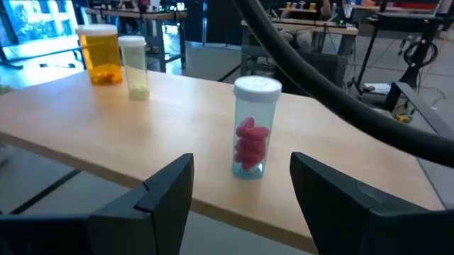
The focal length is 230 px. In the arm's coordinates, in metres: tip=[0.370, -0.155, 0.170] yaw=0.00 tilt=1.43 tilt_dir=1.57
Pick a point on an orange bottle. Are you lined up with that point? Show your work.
Orange bottle: at (100, 54)
Where the gripper would land if lowered vertically: (244, 218)
Offset right in the picture ≈ -0.158 m
Offset up in the picture ≈ 0.187 m
Picture right, in the arm's axes = (cos(yaw), sin(yaw)) = (cos(0.00), sin(0.00)) = (1.000, 0.000)
Picture up, in the arm's axes = (-sin(yaw), cos(yaw)) = (0.000, 1.000)
Move = offset right · picture right + offset up · picture up = -0.158 · (1.000, 0.000) + 0.187 · (0.000, 1.000) = (-0.158, 0.187) m
New position = tip + move = (0.370, -0.155) + (-0.158, 0.187) = (0.212, 0.032) m
Distance to move = √((-0.158)² + 0.187²) = 0.245 m
Lined up (within 0.02 m)? 0.245 ≥ 0.02, so no
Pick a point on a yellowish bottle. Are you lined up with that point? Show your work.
Yellowish bottle: at (134, 66)
Where the gripper would land if lowered vertically: (244, 218)
Offset right in the picture ≈ -0.109 m
Offset up in the picture ≈ 0.157 m
Picture right, in the arm's axes = (cos(yaw), sin(yaw)) = (cos(0.00), sin(0.00)) = (1.000, 0.000)
Picture up, in the arm's axes = (-sin(yaw), cos(yaw)) = (0.000, 1.000)
Move = offset right · picture right + offset up · picture up = -0.109 · (1.000, 0.000) + 0.157 · (0.000, 1.000) = (-0.109, 0.157) m
New position = tip + move = (0.370, -0.155) + (-0.109, 0.157) = (0.261, 0.002) m
Distance to move = √((-0.109)² + 0.157²) = 0.191 m
Lined up (within 0.02 m)? 0.191 ≥ 0.02, so no
